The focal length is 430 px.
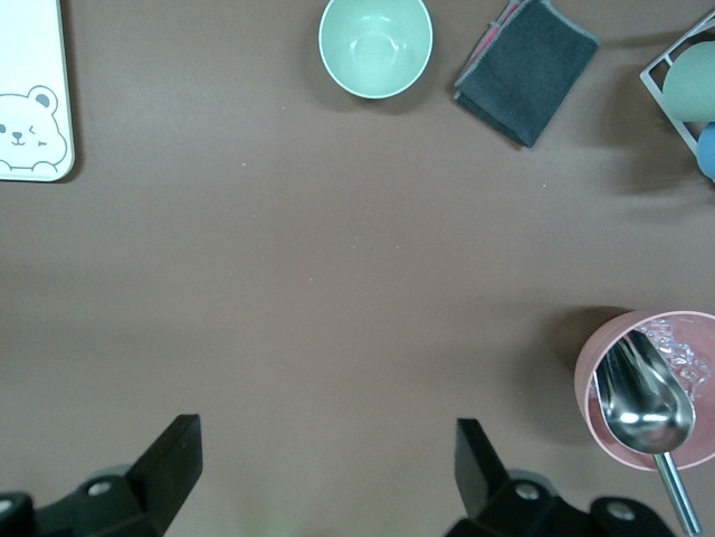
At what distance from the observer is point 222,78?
1.681 ft

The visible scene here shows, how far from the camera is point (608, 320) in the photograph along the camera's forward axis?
1.859 ft

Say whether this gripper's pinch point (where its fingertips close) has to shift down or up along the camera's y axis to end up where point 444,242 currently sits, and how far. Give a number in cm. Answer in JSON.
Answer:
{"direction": "up", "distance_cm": 9.5}

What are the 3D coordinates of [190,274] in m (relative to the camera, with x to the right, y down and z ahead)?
(-0.220, 0.006, 0.559)

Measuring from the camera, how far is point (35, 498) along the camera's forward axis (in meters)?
0.620

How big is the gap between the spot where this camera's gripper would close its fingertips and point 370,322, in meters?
0.407

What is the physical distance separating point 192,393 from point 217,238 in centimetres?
21.8

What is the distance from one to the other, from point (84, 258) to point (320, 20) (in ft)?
1.375

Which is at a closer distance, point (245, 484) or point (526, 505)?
point (526, 505)

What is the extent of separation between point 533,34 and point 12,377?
798 mm

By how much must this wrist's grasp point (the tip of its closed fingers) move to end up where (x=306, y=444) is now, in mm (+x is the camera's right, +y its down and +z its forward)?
(-65, 185, 441)

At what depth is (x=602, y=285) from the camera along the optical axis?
0.558 m

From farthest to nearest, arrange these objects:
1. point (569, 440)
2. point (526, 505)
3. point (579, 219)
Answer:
point (569, 440)
point (579, 219)
point (526, 505)

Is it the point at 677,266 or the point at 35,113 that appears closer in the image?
the point at 35,113

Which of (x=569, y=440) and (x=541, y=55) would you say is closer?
(x=541, y=55)

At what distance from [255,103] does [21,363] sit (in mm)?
473

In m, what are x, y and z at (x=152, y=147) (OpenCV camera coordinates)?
(-0.255, -0.151, 0.528)

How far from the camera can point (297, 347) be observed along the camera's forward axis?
577 mm

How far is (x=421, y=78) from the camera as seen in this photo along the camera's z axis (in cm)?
51.2

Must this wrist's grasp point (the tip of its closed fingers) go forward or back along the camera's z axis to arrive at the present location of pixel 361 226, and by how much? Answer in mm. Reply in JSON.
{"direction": "forward", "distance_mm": 382}

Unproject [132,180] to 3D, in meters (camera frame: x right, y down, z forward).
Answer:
(-0.284, -0.112, 0.536)

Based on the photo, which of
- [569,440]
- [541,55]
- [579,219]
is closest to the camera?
[541,55]

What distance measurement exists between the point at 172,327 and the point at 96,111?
283 millimetres

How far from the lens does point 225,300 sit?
0.565 meters

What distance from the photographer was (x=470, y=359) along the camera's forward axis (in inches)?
22.79

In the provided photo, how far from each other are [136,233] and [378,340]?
0.340 meters

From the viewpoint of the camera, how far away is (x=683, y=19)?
0.497m
